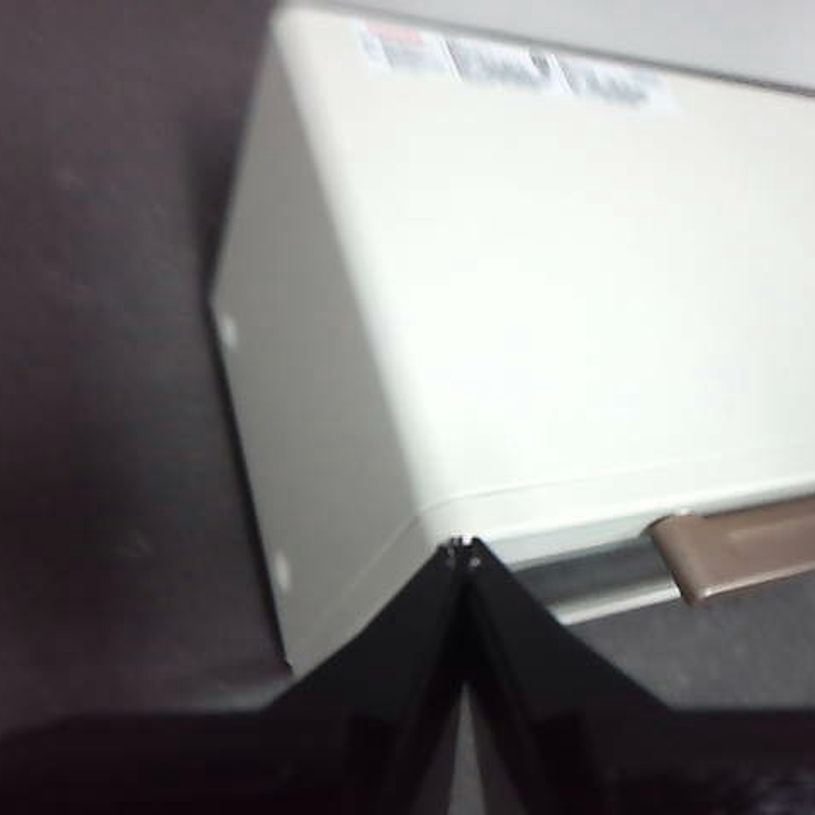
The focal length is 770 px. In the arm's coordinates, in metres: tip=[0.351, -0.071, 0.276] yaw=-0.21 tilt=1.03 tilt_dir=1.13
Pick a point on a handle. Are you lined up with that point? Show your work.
Handle: pixel (802, 539)
Going straight down, the gripper lands at: (368, 696)
Offset right in the picture ≈ 0.150 m
Offset up in the picture ≈ 0.070 m
Picture right, in the arm's axes = (cos(yaw), sin(yaw)) = (cos(-0.21), sin(-0.21)) = (0.978, -0.208)
Picture up, in the arm's axes = (-sin(yaw), cos(yaw)) = (0.208, 0.978)
Move = offset right × picture right + offset up × picture up = 0.150 × (0.978, -0.208) + 0.070 × (0.208, 0.978) = (0.161, 0.037) m
New position = tip + move = (0.351, -0.071) + (0.161, 0.037) = (0.512, -0.034) m
Length of the move = √(0.161² + 0.037²) = 0.165 m
Lined up (within 0.02 m)? 0.165 ≥ 0.02, so no
